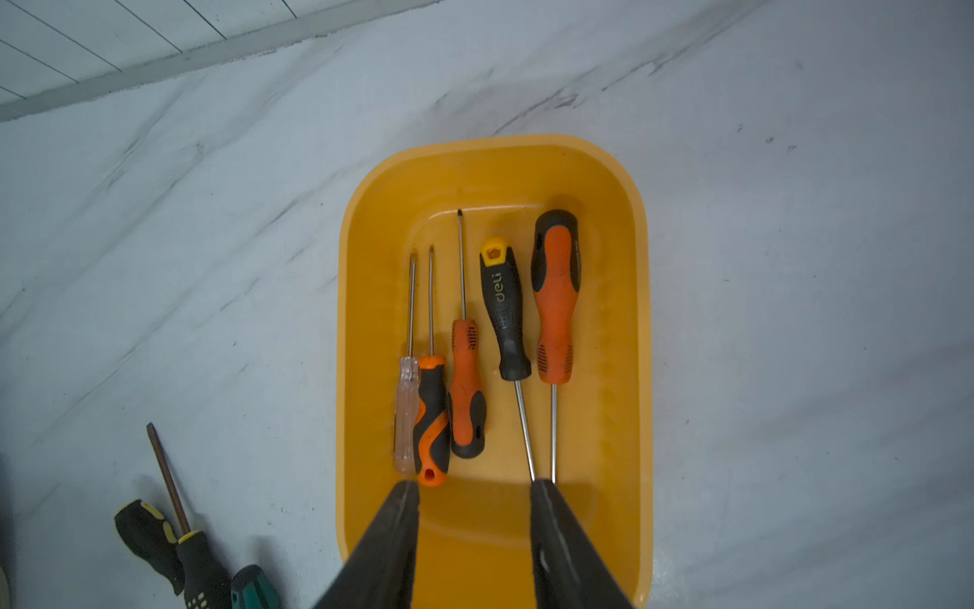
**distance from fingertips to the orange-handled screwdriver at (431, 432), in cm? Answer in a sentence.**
The gap between the jaw tips and the orange-handled screwdriver at (431, 432) is about 13.1 centimetres.

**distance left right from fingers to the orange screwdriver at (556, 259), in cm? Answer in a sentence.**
The lateral move that lines the hand up with the orange screwdriver at (556, 259) is 4.7 centimetres right.

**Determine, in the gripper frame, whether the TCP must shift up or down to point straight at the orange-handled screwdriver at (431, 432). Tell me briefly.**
The gripper should go down.

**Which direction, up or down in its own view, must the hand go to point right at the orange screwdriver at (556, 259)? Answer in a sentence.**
In the camera picture, the vertical way to aim at the orange screwdriver at (556, 259) is up.

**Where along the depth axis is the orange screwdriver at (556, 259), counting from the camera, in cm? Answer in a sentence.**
The estimated depth of the orange screwdriver at (556, 259) from the camera is 20.5 centimetres.

